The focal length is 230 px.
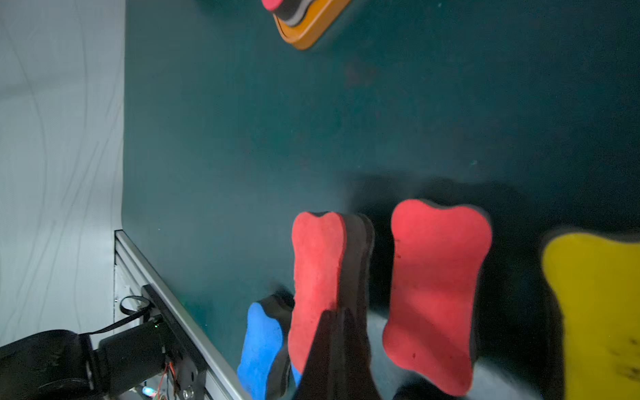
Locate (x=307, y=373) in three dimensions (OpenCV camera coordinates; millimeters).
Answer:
(-3, 44, 63)

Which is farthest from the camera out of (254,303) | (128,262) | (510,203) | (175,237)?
(128,262)

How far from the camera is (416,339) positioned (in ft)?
0.308

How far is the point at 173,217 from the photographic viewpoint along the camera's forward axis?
0.984ft

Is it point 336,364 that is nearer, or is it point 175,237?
point 336,364

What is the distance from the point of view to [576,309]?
0.214ft

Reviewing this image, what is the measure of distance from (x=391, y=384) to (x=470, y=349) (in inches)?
2.37

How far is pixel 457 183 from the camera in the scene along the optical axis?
0.104 m

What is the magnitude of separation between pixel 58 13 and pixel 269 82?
0.458m

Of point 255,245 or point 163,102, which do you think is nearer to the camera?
point 255,245

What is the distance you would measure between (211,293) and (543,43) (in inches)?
11.60

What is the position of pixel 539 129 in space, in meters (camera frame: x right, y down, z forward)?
(0.086, -0.026, 0.086)

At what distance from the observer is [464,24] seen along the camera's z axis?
0.101 meters

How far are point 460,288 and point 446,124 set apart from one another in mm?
68

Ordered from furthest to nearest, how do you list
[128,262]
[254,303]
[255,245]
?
1. [128,262]
2. [255,245]
3. [254,303]

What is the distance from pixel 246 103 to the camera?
7.93 inches

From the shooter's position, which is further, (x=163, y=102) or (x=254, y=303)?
(x=163, y=102)

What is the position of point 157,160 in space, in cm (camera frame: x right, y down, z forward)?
(-23.0, -5.3, 33.1)

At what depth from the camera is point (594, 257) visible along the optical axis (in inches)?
2.50

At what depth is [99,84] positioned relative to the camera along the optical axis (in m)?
0.416

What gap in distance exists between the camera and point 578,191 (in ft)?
0.263

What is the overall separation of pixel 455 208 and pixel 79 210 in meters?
0.600

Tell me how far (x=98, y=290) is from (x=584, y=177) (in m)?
0.695
